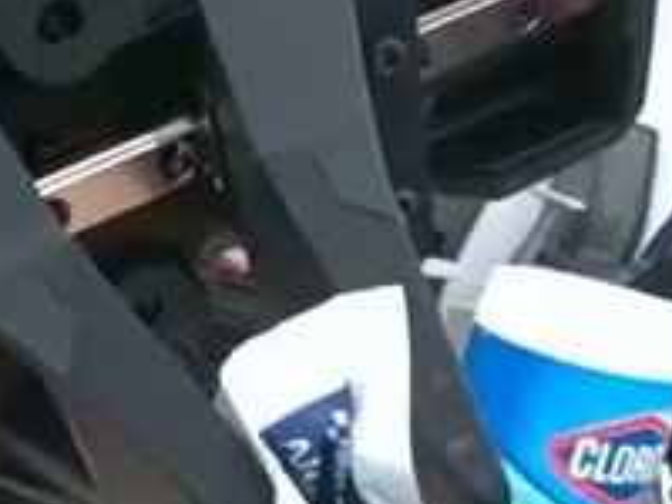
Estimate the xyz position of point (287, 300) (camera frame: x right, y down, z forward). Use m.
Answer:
(-0.007, 0.006, 0.140)

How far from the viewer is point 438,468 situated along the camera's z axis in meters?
0.12

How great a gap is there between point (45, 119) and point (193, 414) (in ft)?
0.20

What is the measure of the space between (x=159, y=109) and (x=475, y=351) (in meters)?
0.41

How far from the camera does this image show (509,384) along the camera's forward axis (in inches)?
21.27

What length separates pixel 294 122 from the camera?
0.14 metres

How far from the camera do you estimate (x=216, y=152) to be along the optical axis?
0.520 ft

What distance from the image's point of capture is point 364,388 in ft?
0.40

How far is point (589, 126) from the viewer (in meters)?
0.20

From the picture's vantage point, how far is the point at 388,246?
0.13 meters

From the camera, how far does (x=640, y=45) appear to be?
7.56 inches

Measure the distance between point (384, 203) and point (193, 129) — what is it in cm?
3.8

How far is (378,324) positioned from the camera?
0.12 metres

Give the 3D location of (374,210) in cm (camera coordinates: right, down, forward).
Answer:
(0.4, -0.5, 13.7)

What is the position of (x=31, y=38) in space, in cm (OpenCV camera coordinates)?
(-4.3, -3.0, 15.4)

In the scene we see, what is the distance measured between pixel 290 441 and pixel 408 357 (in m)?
0.02
